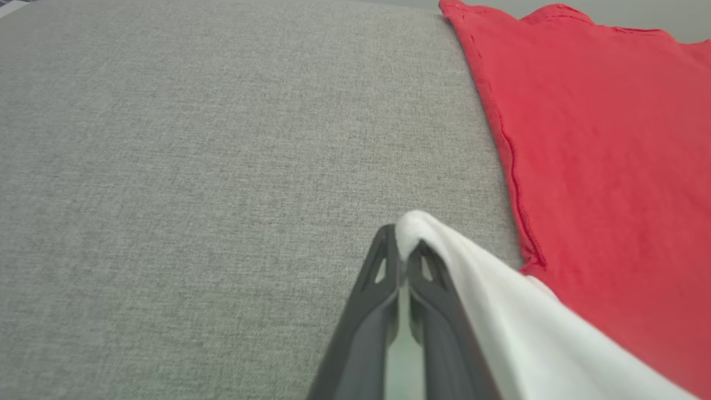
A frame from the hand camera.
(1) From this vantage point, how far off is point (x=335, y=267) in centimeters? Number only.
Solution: 15.3
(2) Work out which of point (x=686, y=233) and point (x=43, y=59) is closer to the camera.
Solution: point (x=686, y=233)
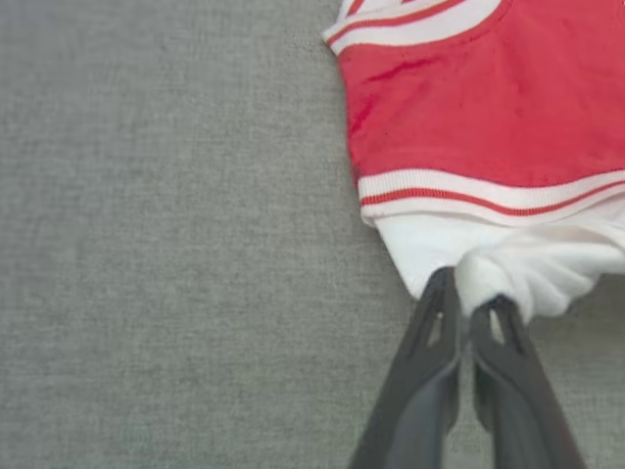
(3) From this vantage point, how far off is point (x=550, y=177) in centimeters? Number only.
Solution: 17.4
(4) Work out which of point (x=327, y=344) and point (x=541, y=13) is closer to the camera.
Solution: point (x=327, y=344)
